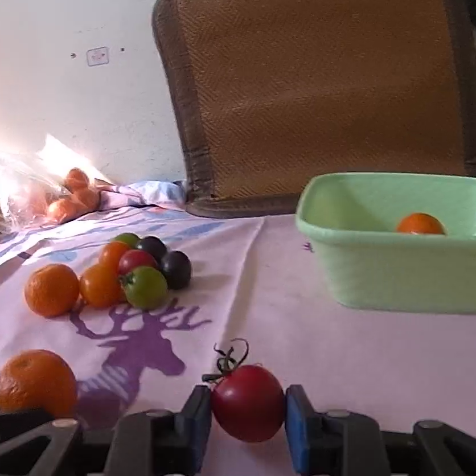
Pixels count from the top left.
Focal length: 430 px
If the arm drove the camera straight at either of the red tomato at [247, 410] or the orange at [419, 223] at the same speed, which would leave more time to stop before impact? -> the orange
Is the list [the red tomato at [247, 410], the orange at [419, 223]] already sorted by image x from largest to smallest, with x growing rightward? -> no
Suppose someone mistakenly exchanged the positions of the red tomato at [247, 410] and the orange at [419, 223]. Would the red tomato at [247, 410] end up on the left or right of the orange at [419, 223] from this camera's view? -> right
When painting this scene from back to front, would the red tomato at [247, 410] be painted before the orange at [419, 223]? -> no
Suppose the image is cut in two down the middle and only the right piece is saved. Is the light green basin at [430, 260] in the saved piece? -> yes
